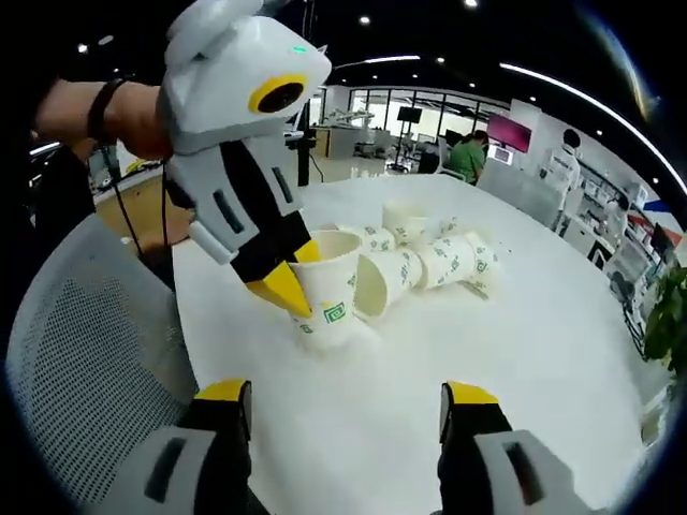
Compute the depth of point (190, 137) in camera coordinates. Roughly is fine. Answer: Looks like 7 cm.
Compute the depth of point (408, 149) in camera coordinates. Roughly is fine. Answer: Looks like 438 cm.
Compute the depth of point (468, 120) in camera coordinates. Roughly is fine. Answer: Looks like 377 cm.
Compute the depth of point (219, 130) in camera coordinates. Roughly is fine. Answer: Looks like 8 cm.
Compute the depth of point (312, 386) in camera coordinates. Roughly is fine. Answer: Looks like 18 cm.
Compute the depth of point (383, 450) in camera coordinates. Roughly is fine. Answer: Looks like 14 cm.
